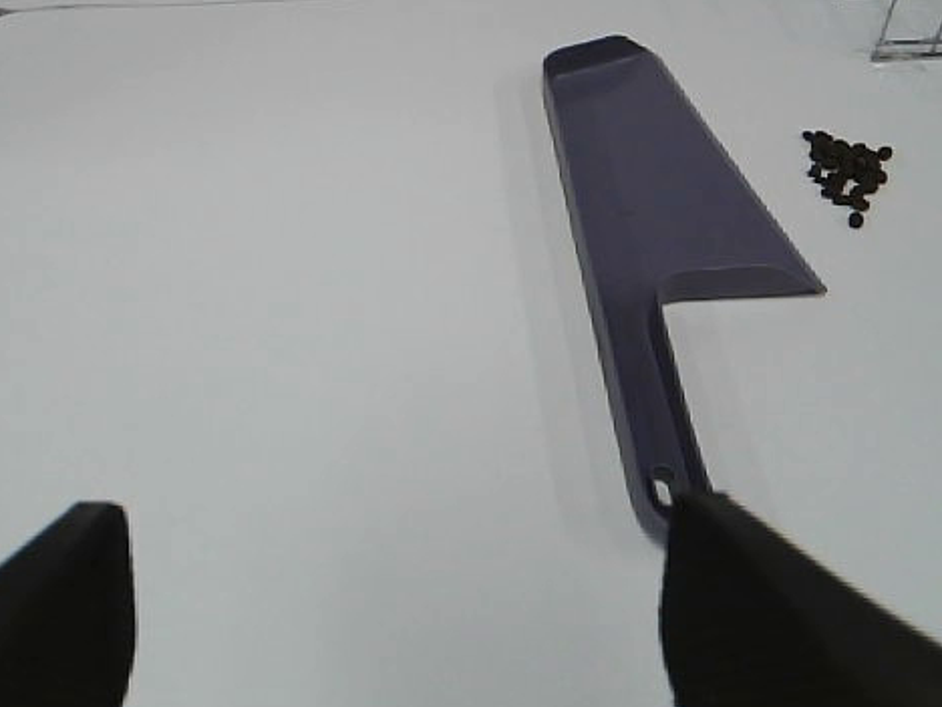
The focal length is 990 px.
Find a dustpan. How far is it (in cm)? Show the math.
Position in the image: (659, 230)
Opposite edges: (587, 303), (799, 256)
Apparent span = √((799 - 587)² + (303 - 256)²) = 217 px
Actual span ≈ 11.0 cm
Depth = focal length · actual span / apparent span = 990 · 11.0 / 217 = 50.2 cm
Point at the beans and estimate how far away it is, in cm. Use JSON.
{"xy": [850, 168], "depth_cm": 53.1}
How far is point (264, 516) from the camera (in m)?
0.409
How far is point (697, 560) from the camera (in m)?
0.109
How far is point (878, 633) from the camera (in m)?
0.086
